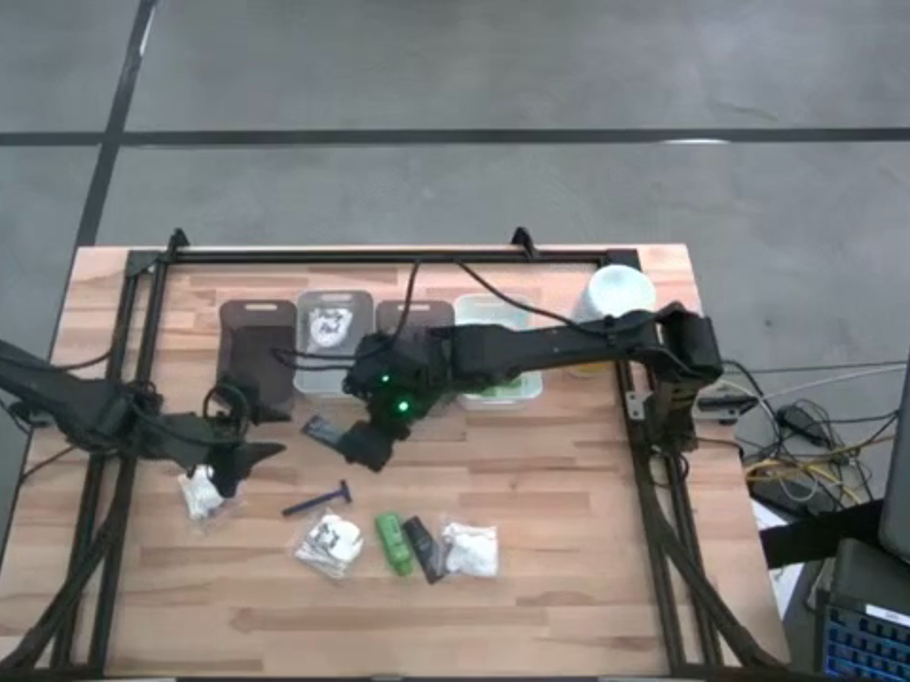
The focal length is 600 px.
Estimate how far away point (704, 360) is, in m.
0.671
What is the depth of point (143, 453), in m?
0.780
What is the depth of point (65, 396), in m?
0.736
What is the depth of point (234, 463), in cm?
76.7
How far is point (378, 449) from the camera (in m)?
0.741
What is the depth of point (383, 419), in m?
0.791
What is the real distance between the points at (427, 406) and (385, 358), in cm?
11.3
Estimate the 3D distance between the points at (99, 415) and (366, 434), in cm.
32.8
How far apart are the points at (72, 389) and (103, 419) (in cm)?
5.3
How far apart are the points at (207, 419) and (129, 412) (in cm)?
10.3
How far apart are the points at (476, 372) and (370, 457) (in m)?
0.167
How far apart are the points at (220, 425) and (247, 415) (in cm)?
3.8
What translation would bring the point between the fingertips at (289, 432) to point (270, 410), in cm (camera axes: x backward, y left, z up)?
2.9, 2.3, 3.7
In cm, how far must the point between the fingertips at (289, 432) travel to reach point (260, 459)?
5.6
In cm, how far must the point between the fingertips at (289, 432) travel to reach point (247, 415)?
8.6
